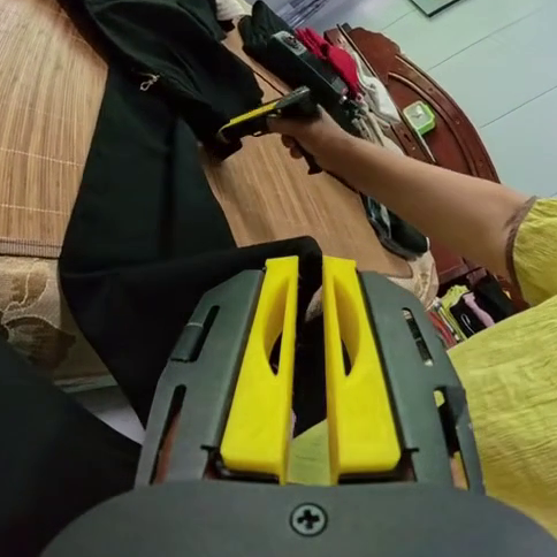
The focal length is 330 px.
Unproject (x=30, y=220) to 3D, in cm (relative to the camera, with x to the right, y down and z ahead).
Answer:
(-26.6, -5.9, 28.7)

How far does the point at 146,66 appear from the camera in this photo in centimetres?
47.6

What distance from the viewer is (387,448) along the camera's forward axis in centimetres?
6.4

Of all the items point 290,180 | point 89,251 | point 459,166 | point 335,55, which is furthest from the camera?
point 459,166

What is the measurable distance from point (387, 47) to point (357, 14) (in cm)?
68.3

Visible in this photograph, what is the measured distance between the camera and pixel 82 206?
1.114 ft

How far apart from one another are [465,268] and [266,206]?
1.487 metres

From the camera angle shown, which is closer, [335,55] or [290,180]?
[290,180]

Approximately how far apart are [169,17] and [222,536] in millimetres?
760

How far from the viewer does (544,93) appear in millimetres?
1598

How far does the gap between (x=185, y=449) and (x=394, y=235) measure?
1458mm

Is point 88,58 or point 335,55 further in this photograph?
point 335,55

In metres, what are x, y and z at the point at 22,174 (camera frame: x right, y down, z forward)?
(-0.294, -0.114, 0.294)

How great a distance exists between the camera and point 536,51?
1.577m

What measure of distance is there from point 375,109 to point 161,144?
1582 millimetres

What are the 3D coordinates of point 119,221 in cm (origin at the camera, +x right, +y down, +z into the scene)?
(-20.0, -6.9, 37.7)

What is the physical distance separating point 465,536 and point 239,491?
4.2cm

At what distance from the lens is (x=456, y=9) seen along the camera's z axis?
1.947m

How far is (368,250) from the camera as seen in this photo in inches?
47.62

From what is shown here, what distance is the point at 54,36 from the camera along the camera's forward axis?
382mm

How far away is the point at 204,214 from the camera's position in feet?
1.647

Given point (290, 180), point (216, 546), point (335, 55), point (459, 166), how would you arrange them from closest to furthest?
point (216, 546), point (290, 180), point (335, 55), point (459, 166)

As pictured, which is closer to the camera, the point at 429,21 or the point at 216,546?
the point at 216,546
